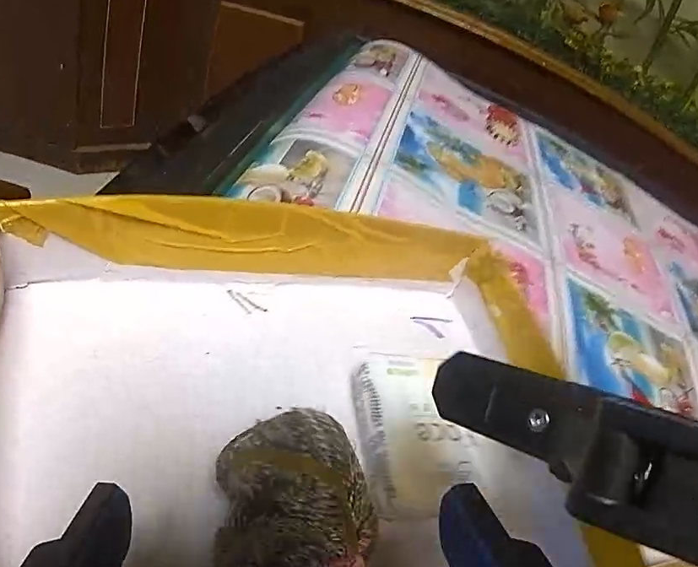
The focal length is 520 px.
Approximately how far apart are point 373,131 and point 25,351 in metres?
0.298

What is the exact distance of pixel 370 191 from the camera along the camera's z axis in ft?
1.080

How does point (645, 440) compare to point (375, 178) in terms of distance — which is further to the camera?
point (375, 178)

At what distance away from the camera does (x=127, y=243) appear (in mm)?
195

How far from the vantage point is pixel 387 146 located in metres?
0.382

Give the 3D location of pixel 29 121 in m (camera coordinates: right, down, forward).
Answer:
(-0.936, -0.523, 1.298)

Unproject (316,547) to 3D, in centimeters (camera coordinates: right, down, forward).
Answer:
(-0.7, 6.2, 11.2)

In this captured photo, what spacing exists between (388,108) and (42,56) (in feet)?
4.036

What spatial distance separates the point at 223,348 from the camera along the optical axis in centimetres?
20.2

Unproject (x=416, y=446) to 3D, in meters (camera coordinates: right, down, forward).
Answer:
(0.025, 0.058, 0.180)

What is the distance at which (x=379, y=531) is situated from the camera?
0.172 metres

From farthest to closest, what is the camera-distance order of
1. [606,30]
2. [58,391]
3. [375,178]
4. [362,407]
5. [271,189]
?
[606,30], [375,178], [271,189], [362,407], [58,391]

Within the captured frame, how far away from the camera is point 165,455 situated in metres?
0.162

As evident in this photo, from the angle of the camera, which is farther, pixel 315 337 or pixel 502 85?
pixel 502 85

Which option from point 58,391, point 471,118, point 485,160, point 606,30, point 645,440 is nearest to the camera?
point 645,440

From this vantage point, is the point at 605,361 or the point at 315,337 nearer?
the point at 315,337

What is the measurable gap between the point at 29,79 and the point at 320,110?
1.292 m

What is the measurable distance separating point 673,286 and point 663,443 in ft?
1.507

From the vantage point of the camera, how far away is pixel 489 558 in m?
0.082

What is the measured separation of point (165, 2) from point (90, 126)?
428mm

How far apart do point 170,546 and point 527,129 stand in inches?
22.69

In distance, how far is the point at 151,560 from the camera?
0.136 metres

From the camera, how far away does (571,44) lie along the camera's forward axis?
1.131 metres
